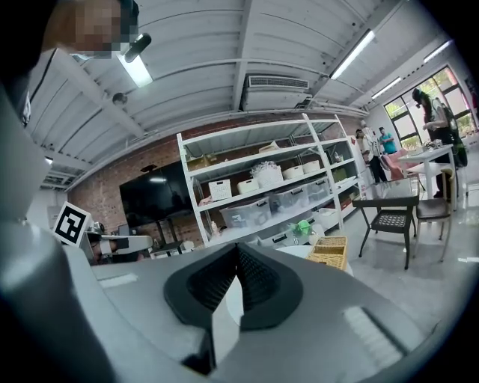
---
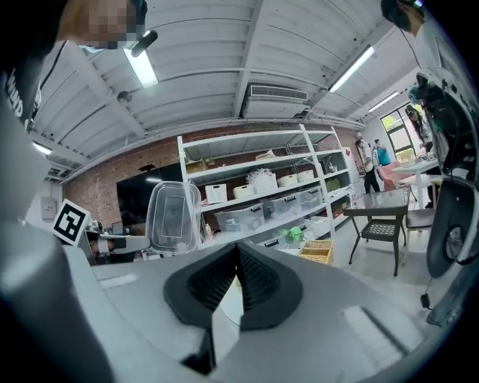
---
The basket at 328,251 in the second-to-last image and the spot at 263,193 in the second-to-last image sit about 156 cm from each other.
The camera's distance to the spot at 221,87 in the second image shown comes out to 155 cm.
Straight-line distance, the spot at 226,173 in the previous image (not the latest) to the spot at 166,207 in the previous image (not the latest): 102 cm.
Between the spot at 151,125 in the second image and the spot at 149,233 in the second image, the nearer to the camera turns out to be the spot at 149,233 in the second image.
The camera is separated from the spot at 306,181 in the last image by 153 cm.
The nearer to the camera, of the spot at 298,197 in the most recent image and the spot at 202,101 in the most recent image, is the spot at 298,197 in the most recent image.
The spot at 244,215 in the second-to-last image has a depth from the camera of 128 cm.
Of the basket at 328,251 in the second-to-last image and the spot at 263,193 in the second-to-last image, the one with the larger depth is the spot at 263,193 in the second-to-last image.
